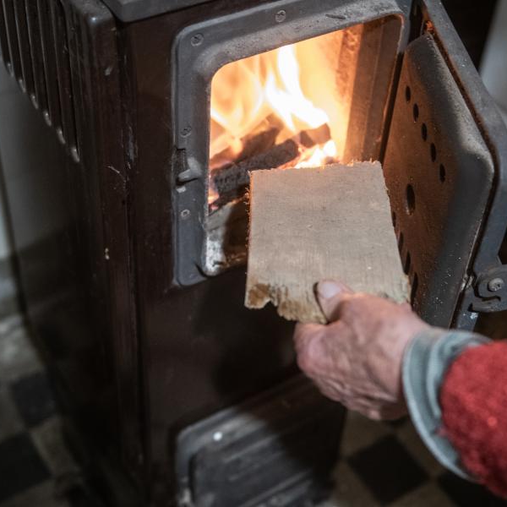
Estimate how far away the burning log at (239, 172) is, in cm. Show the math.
Edges: (214, 190), (299, 150)
Physical size ~ 12.3 cm
Apparent size = sqrt((299 - 214)**2 + (190 - 150)**2) = 94 px
Focal length ~ 820 px
Distance = focal length * physical size / apparent size = 820 * 12.3 / 94 = 107.3 cm
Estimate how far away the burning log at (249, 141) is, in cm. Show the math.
Edges: (210, 145), (279, 140)
Physical size ~ 9.3 cm
Apparent size = sqrt((279 - 210)**2 + (145 - 140)**2) = 69 px
Distance = focal length * physical size / apparent size = 820 * 9.3 / 69 = 110.5 cm
